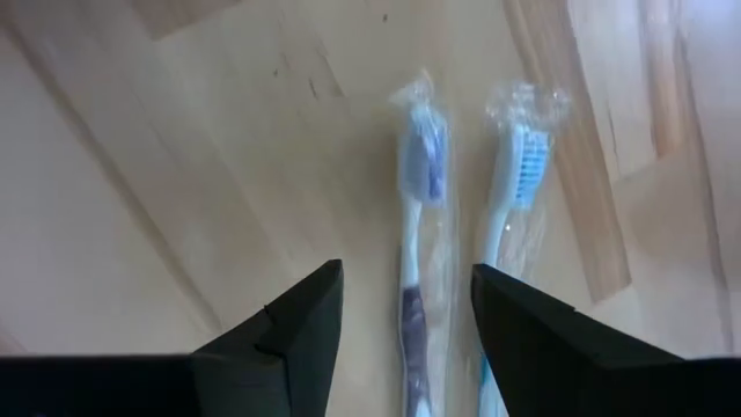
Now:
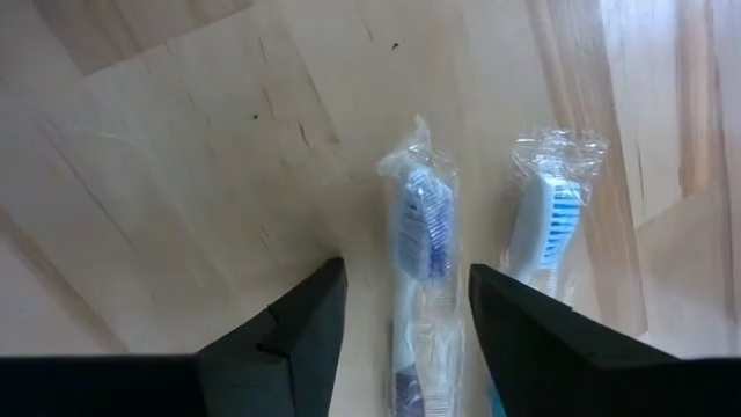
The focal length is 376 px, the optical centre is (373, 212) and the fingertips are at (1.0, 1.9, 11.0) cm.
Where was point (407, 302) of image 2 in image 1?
[412, 221]
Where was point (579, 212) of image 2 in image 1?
[546, 159]
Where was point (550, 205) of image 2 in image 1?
[520, 150]
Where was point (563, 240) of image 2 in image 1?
[532, 182]
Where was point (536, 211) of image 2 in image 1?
[509, 155]
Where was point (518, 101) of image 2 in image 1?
[491, 60]
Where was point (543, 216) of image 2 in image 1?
[514, 159]
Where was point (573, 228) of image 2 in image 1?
[541, 173]
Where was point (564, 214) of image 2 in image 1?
[532, 159]
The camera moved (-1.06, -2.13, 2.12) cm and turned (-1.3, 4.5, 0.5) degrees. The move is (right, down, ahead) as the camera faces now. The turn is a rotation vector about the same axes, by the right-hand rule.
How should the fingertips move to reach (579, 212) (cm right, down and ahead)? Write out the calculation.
Match in image 1: (546, 159)
Lens distortion: small
Without the rotation = (546, 159) rotated by (1.3, -4.5, -0.5) degrees = (511, 151)
Shift in x = 511 - 579 = -68 px
Pixels from centre = 511 - 373 = 138 px
Depth = (focal length * move right - pixels from centre * move ahead) / shift = (376 * (-1.06) - 138 * 2.12) / (-68) = (-398.56 - 292.56) / (-68) = -691.12 / (-68) = 10.2 cm
Right of the camera = (x - centre x) * depth / focal length = (579 - 373) * 10.2 / 376 = 5.6 cm
Down from the camera = (y - centre y) * depth / focal length = (212 - 212) * 10.2 / 376 = 0.0 cm
Offset = (right, down, depth) - fingertips = (5.6, 0.0, 10.2) - (1.0, 1.9, 11.0) = (4.6, -1.9, -0.8) cm
Is that point where the fingertips would close? no
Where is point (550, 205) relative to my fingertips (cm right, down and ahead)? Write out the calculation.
Match in image 1: (520, 150)
Lens distortion: small
Without the rotation = (520, 150) rotated by (1.3, -4.5, -0.5) degrees = (487, 142)
Shift in x = 487 - 550 = -63 px
Pixels from centre = 487 - 373 = 114 px
Depth = (focal length * move right - pixels from centre * move ahead) / shift = (376 * (-1.06) - 114 * 2.12) / (-63) = (-398.56 - 241.68) / (-63) = -640.24 / (-63) = 10.2 cm
Right of the camera = (x - centre x) * depth / focal length = (550 - 373) * 10.2 / 376 = 4.8 cm
Down from the camera = (y - centre y) * depth / focal length = (205 - 212) * 10.2 / 376 = -0.2 cm
Offset = (right, down, depth) - fingertips = (4.8, -0.2, 10.2) - (1.0, 1.9, 11.0) = (3.8, -2.1, -0.8) cm
Is that point where the fingertips would close? no
